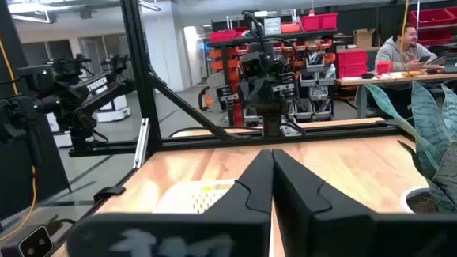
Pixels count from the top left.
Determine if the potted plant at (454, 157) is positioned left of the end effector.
nope

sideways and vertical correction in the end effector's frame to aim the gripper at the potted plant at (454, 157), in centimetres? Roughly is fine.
18 to the right; 6 down

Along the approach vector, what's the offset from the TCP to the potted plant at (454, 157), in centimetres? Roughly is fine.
11

